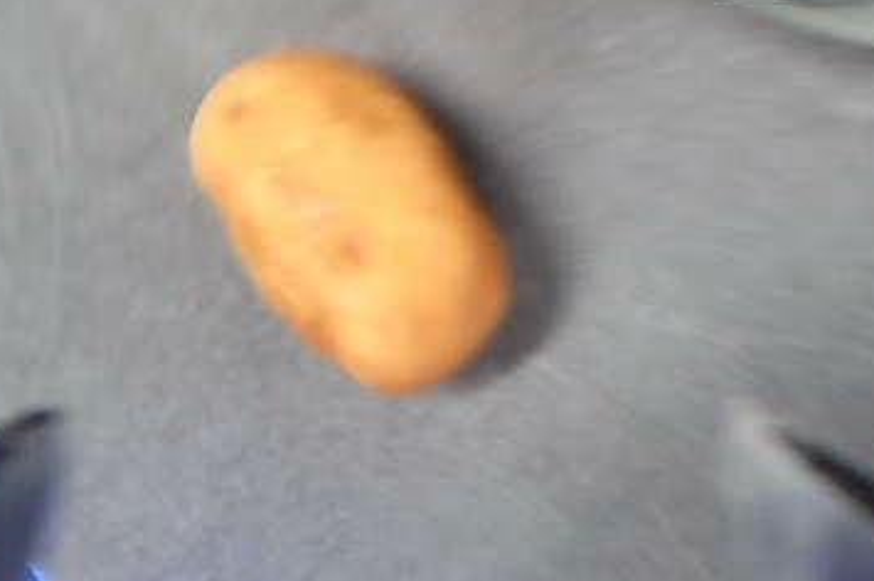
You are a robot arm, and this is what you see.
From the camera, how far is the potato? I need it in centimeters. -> 26.4 cm
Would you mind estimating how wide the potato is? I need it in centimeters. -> 5.9 cm
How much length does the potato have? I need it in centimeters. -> 9.4 cm
